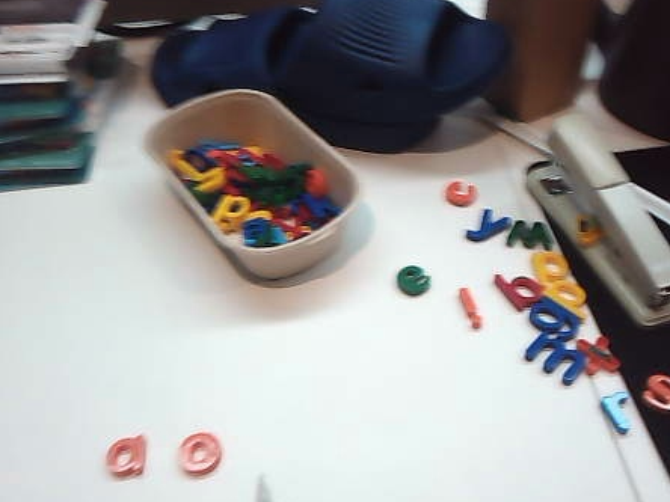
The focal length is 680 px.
### Between the spot at pixel (x=77, y=199) and the spot at pixel (x=103, y=401), what's closest to the camera?
The spot at pixel (x=103, y=401)

### Along the viewing direction, how far away is the spot at pixel (x=418, y=430)?
40.5 cm

### i need the depth for the spot at pixel (x=387, y=403)
41.8 cm

